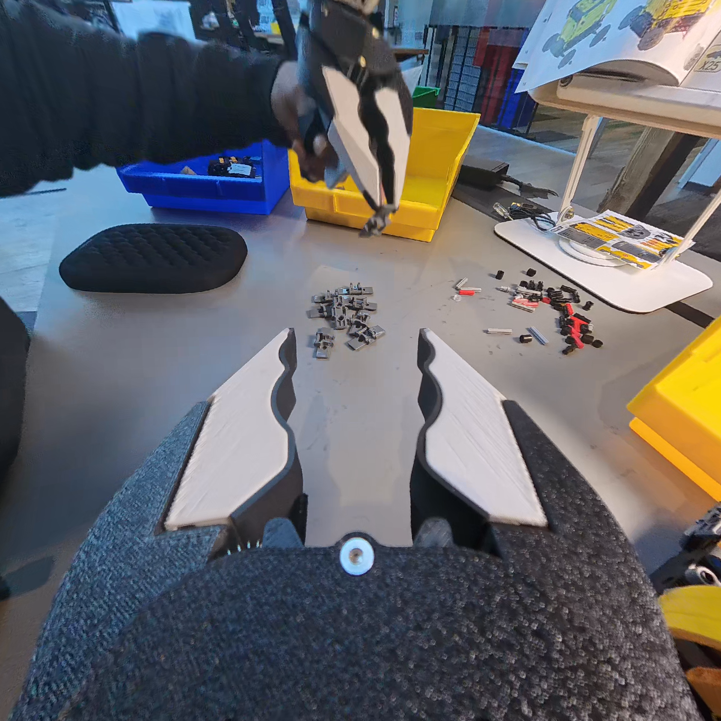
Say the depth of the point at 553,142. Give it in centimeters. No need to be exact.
364 cm
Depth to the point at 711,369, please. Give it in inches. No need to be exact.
9 in
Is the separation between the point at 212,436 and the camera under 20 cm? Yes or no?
yes
